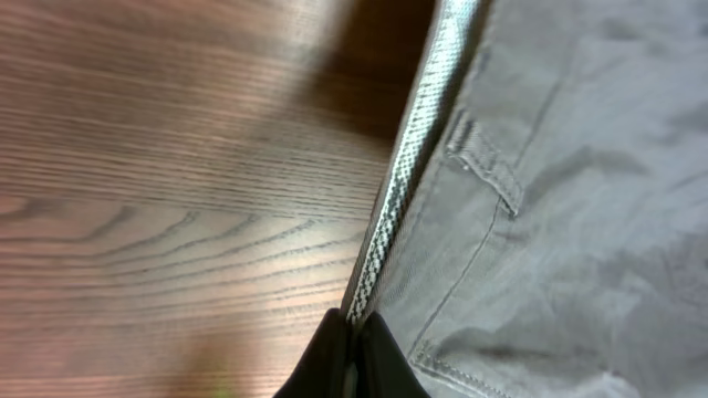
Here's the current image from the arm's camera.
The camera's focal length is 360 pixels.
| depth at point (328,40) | 16.7 centimetres |
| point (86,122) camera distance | 15.9 centimetres |
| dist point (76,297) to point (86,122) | 10.1 centimetres |
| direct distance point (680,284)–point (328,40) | 31.9 centimetres |
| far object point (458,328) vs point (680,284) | Point (680,284) |
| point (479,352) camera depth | 23.5 centimetres |
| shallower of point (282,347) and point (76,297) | Point (76,297) |
